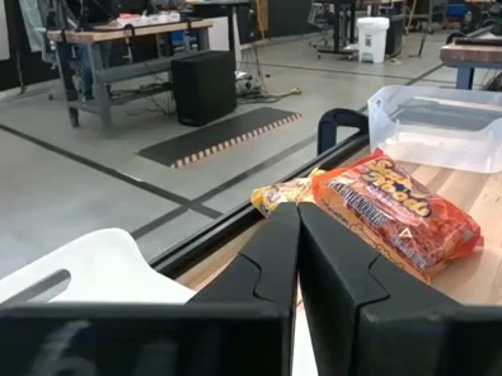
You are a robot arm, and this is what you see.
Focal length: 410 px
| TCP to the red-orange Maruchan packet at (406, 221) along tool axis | 0.223 metres |
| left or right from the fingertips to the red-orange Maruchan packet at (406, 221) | Right |
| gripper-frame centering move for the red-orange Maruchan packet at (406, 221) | Right 0.115 metres / down 0.127 metres |
